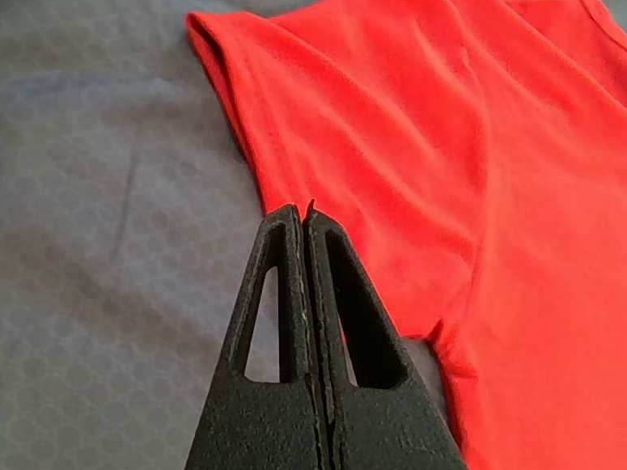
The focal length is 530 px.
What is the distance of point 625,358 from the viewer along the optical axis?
0.324m

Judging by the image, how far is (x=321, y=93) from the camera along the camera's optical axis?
0.220m

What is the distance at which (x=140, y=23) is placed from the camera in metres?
0.184

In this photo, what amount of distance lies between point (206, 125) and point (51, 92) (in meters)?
0.056

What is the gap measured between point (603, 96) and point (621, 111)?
0.016 m

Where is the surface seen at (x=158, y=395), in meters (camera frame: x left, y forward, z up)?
(0.049, 0.161, -0.051)

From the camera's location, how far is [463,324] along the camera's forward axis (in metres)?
0.235

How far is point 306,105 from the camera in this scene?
213 millimetres

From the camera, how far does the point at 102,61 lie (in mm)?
175

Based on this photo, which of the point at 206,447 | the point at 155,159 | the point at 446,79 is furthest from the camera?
the point at 446,79

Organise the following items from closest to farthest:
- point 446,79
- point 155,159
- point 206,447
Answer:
point 206,447
point 155,159
point 446,79

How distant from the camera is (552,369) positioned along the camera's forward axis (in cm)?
27.3

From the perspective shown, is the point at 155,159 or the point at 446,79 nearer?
the point at 155,159

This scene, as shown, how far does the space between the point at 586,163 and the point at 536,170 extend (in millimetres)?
47

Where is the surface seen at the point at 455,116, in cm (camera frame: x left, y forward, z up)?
(-6.7, 26.4, 5.7)

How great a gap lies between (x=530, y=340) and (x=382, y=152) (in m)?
0.119

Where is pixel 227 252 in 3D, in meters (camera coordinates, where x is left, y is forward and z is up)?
(0.032, 0.189, -0.006)

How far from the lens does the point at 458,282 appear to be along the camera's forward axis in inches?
9.37

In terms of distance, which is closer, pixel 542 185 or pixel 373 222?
pixel 373 222

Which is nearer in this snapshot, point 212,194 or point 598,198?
point 212,194

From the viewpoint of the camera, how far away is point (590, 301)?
12.40 inches

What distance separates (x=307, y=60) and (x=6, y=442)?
175 mm

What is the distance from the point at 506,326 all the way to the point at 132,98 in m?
0.194
